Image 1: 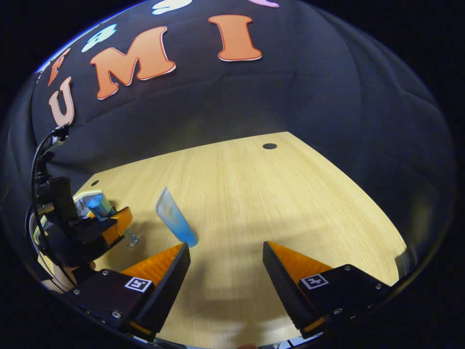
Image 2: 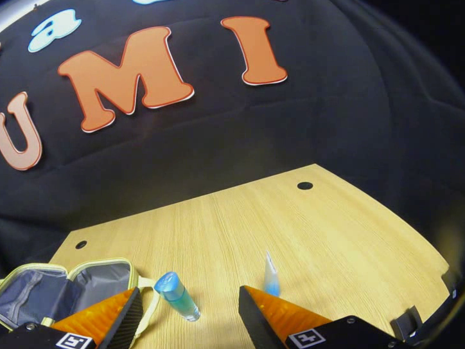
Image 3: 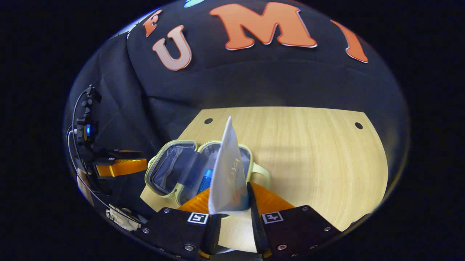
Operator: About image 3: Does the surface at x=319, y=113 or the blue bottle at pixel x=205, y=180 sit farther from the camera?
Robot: the surface at x=319, y=113
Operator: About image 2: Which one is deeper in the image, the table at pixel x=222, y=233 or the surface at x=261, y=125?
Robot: the surface at x=261, y=125
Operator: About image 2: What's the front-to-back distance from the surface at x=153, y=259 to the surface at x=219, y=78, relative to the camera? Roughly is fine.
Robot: 10 cm
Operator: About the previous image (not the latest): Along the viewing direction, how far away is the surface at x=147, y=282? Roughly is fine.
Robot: 32 cm
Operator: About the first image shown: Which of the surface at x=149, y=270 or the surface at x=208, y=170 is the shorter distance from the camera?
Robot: the surface at x=149, y=270
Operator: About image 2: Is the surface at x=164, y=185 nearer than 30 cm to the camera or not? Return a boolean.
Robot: false
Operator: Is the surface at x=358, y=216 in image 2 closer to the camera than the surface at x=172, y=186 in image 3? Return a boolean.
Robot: false
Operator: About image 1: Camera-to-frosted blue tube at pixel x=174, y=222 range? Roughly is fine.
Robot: 20 cm
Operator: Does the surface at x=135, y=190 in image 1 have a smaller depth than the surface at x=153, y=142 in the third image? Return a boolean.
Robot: true
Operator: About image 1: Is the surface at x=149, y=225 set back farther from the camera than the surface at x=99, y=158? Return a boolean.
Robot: false
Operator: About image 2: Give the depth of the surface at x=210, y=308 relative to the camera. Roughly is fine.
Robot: 30 cm
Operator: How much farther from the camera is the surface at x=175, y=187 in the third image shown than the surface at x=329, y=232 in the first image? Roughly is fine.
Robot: 9 cm
